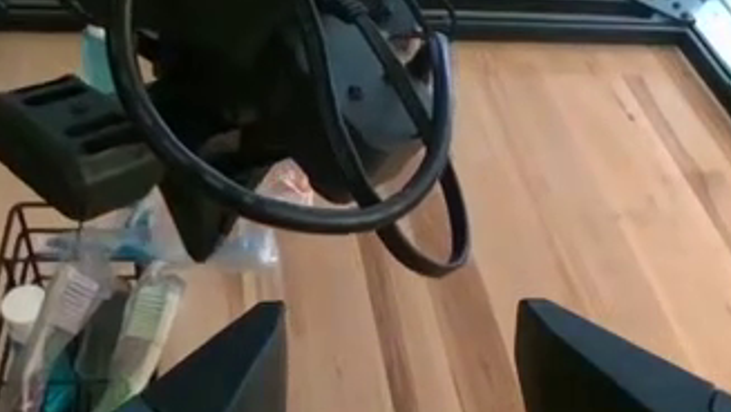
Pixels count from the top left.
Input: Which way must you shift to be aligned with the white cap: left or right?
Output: left
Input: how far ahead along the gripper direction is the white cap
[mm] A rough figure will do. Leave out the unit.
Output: 219
